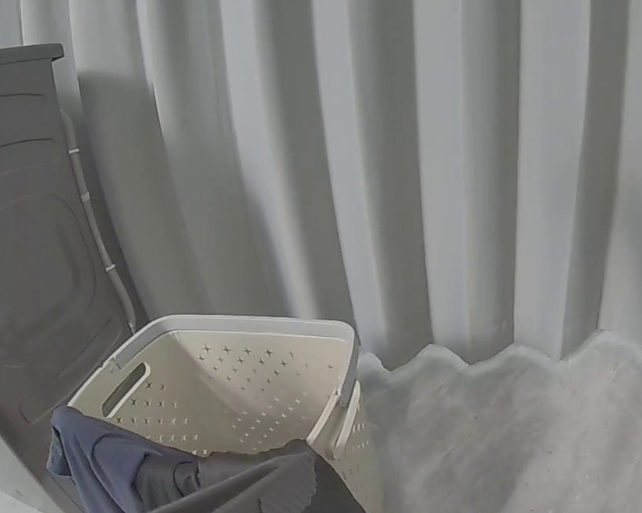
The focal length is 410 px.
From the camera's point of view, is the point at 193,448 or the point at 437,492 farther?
the point at 193,448

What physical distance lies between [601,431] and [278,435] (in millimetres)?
628

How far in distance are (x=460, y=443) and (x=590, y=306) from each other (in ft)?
1.46

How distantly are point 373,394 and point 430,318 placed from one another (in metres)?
0.23

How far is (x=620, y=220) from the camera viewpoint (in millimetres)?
707

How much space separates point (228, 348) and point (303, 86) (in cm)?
49.4

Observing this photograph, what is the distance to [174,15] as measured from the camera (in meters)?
0.78

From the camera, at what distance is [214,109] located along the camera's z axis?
88.4cm

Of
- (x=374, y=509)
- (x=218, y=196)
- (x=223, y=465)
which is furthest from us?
(x=218, y=196)

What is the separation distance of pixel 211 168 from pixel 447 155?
1.663 feet

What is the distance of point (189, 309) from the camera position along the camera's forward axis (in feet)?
3.71

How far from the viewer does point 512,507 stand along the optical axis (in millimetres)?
567

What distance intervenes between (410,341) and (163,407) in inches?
21.45

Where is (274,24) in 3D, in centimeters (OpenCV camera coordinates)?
(-11.1, -41.7, 72.0)

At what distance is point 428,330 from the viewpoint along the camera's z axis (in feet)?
3.16

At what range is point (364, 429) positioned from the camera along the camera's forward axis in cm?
57.5

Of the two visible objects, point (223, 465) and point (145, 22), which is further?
point (145, 22)

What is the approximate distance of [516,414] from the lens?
2.449 feet

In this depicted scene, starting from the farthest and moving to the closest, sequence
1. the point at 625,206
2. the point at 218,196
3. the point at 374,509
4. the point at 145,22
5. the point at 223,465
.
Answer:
1. the point at 218,196
2. the point at 145,22
3. the point at 625,206
4. the point at 374,509
5. the point at 223,465

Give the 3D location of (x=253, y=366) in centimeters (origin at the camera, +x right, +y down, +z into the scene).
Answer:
(-11.7, 17.7, 69.1)

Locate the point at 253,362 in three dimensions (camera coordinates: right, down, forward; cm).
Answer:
(-11.4, 16.9, 68.6)

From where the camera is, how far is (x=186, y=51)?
82.0 centimetres

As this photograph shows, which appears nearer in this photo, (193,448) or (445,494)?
(445,494)
